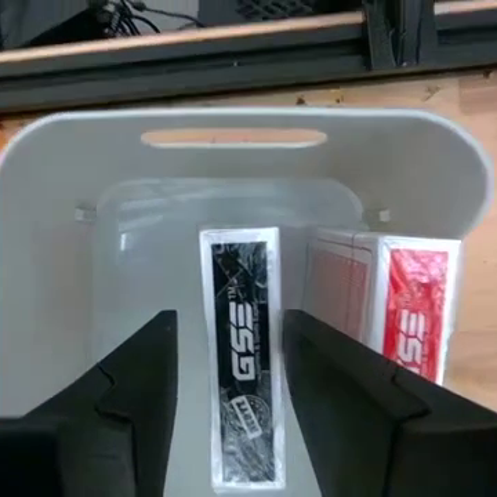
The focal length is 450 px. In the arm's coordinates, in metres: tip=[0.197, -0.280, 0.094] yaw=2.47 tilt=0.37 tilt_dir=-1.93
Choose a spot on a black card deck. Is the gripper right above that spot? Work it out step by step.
Black card deck: pixel (242, 351)
Going straight down, the gripper lands at: (229, 326)
Gap right in the image ≈ 0.003 m
Gap up in the image ≈ -0.005 m
Image right, in the arm's axes = (cos(yaw), sin(yaw)) = (cos(2.47), sin(2.47)) = (-0.783, 0.622)
Image up, in the arm's axes = (-sin(yaw), cos(yaw)) = (-0.622, -0.783)
Move = gap right * image right + gap up * image up = 0.003 * (-0.783, 0.622) + (-0.005) * (-0.622, -0.783) = (0.001, 0.006) m
Goal = tip + move = (0.197, -0.280) + (0.001, 0.006) = (0.198, -0.274) m
Length of the move = sqrt(0.001^2 + 0.006^2) = 0.006 m
Lined up (within 0.02 m)? 0.006 < 0.02, so yes
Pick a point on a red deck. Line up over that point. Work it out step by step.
Red deck: pixel (412, 311)
Going straight down, the gripper lands at: (229, 326)
Gap right in the image ≈ 0.044 m
Gap up in the image ≈ 0.004 m
Image right, in the arm's axes = (cos(yaw), sin(yaw)) = (cos(2.47), sin(2.47)) = (-0.783, 0.622)
Image up, in the arm's axes = (-sin(yaw), cos(yaw)) = (-0.622, -0.783)
Move = gap right * image right + gap up * image up = 0.044 * (-0.783, 0.622) + 0.004 * (-0.622, -0.783) = (-0.037, 0.024) m
Goal = tip + move = (0.197, -0.280) + (-0.037, 0.024) = (0.160, -0.256) m
Length of the move = sqrt((-0.037)^2 + 0.024^2) = 0.044 m
Already lined up (within 0.02 m)? 0.044 >= 0.02, so no
